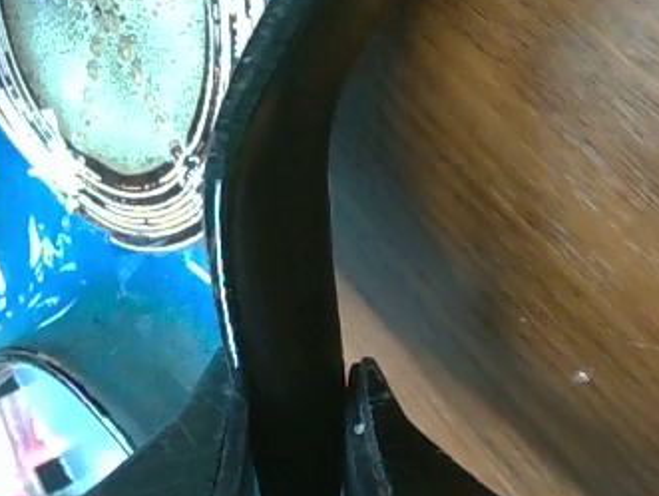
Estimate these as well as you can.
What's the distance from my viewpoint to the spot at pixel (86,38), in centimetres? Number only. 17.2
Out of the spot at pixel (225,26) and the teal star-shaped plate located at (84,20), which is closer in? spot at pixel (225,26)
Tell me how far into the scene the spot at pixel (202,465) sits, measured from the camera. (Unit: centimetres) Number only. 8.9
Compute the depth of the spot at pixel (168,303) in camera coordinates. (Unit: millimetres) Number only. 175
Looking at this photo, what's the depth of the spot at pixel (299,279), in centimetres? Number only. 11.3
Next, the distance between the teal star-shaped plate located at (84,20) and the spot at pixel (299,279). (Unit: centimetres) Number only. 9.3
